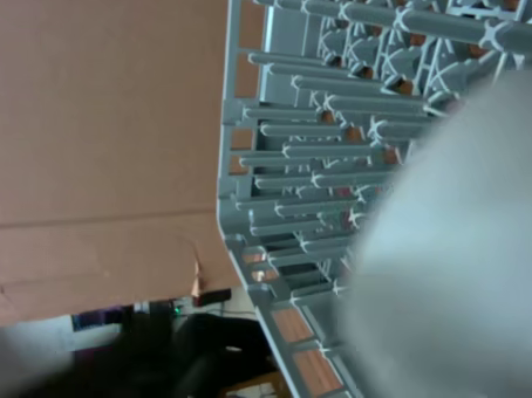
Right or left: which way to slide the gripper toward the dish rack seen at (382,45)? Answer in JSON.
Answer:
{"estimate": "right"}
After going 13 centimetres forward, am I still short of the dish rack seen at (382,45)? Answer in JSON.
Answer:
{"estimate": true}
